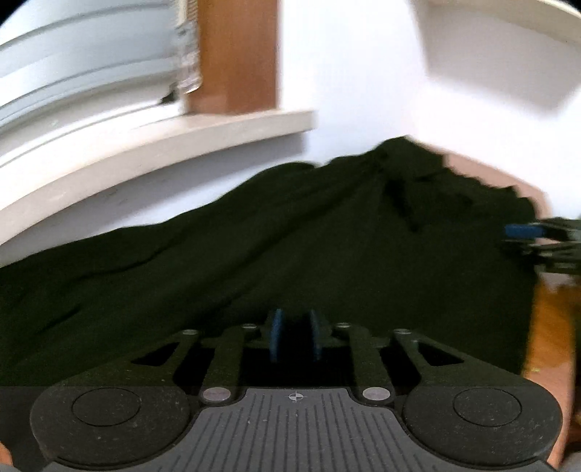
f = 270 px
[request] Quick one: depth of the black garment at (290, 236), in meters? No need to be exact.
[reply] Seen from the camera, the black garment at (290, 236) lies at a depth of 0.24 meters.
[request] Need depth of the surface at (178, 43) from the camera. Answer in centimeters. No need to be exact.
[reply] Seen from the camera, the surface at (178, 43) lies at a depth of 24 centimeters.
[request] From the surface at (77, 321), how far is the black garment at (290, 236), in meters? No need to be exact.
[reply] The distance from the surface at (77, 321) to the black garment at (290, 236) is 0.19 meters.
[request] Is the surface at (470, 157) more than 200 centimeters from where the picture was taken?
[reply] Nope
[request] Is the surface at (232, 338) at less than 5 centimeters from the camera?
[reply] Nope
